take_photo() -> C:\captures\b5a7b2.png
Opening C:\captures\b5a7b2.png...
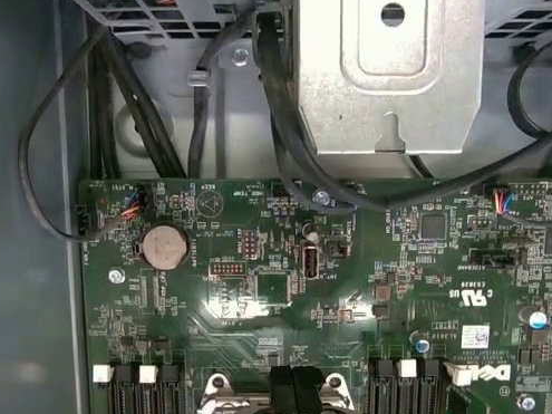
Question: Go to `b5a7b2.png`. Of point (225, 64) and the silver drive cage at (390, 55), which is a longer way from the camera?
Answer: I'd go with point (225, 64).

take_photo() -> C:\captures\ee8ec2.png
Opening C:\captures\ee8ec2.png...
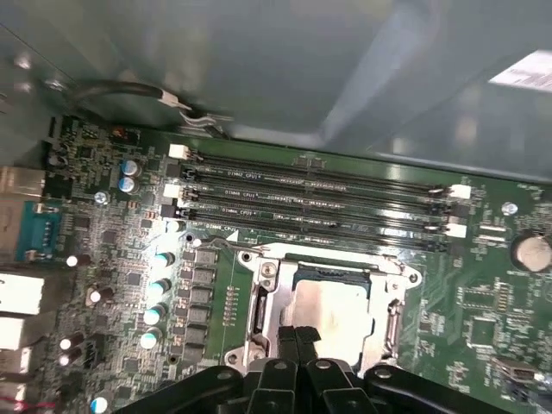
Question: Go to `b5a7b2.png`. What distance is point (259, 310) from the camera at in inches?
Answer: It's about 8.1 inches away.

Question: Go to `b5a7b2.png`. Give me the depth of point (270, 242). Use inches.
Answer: I'd say 8.0 inches.

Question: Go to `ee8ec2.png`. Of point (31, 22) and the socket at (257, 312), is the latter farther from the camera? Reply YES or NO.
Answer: YES

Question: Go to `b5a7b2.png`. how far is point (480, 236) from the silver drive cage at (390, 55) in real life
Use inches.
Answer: Around 4.8 inches, point to point.

